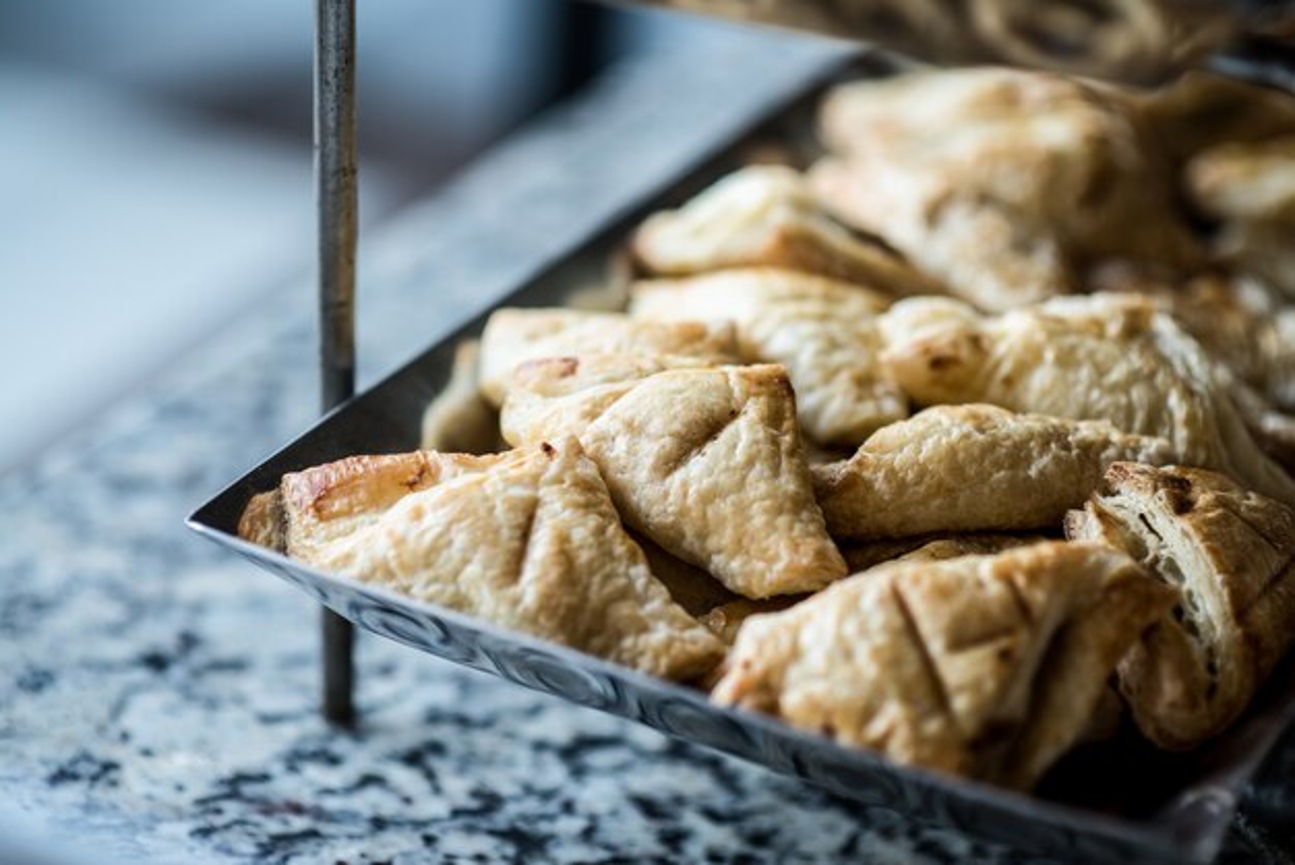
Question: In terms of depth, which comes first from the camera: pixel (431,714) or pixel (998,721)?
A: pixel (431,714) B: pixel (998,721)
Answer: B

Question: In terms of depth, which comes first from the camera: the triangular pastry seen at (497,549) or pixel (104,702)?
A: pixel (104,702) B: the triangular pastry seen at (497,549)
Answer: B

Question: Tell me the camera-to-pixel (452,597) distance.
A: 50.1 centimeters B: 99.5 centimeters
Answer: A

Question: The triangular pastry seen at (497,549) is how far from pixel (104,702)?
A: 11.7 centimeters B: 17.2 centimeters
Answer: B

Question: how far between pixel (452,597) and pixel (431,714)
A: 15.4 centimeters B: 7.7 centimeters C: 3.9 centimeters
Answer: A

